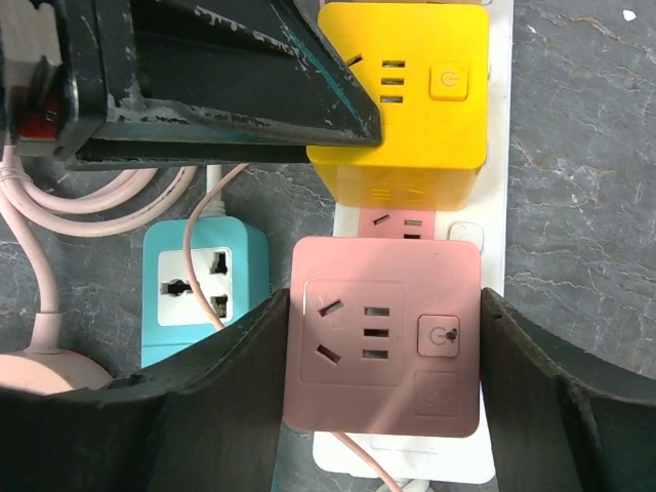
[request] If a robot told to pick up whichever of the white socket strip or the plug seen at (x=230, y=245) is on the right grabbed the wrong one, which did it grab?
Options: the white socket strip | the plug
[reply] the plug
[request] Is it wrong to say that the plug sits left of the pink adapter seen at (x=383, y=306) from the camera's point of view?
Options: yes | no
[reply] no
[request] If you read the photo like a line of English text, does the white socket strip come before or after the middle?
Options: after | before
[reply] after
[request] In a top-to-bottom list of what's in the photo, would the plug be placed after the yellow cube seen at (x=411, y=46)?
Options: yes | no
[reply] yes
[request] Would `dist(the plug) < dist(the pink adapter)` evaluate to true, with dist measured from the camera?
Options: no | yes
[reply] no
